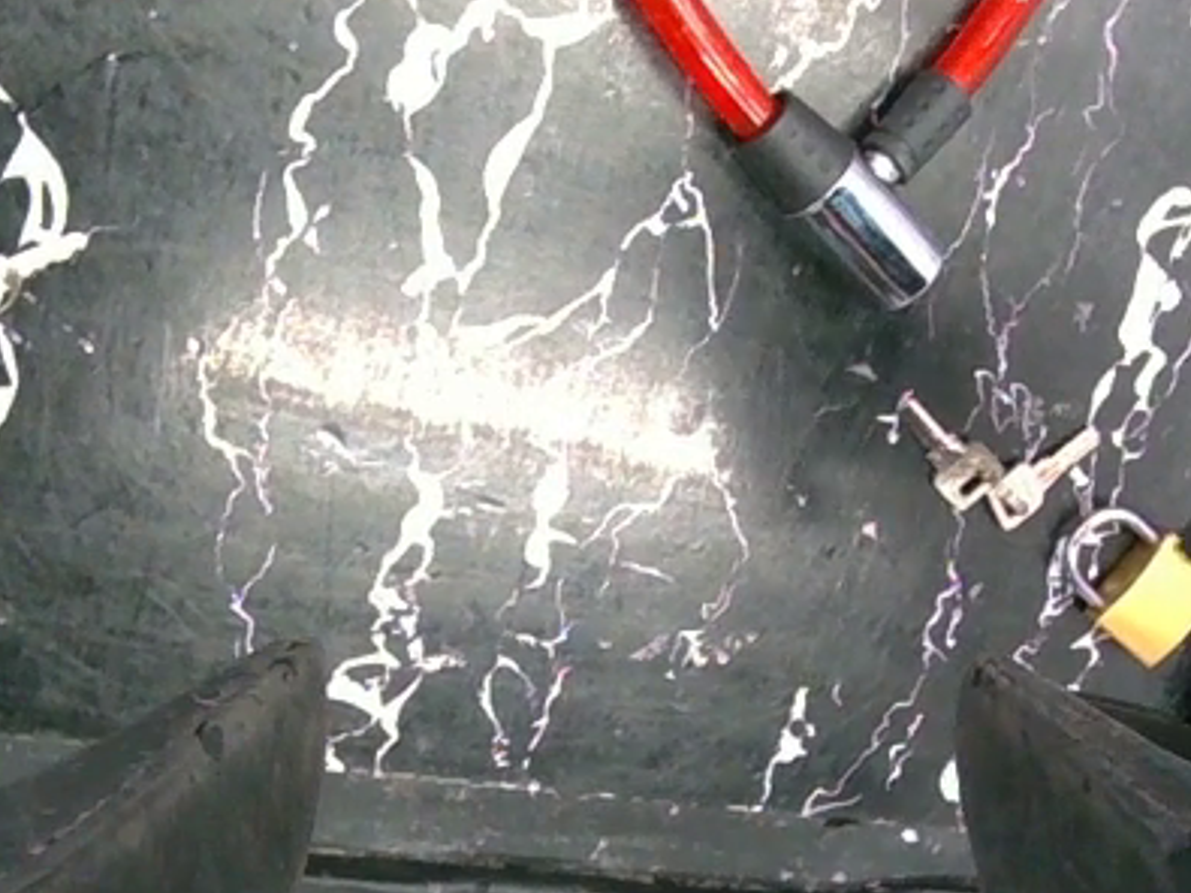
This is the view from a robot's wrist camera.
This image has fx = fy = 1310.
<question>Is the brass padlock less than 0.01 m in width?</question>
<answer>No.</answer>
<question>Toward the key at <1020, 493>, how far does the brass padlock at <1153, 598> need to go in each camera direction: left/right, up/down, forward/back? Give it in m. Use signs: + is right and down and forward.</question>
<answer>[-0.048, -0.033, -0.020]</answer>
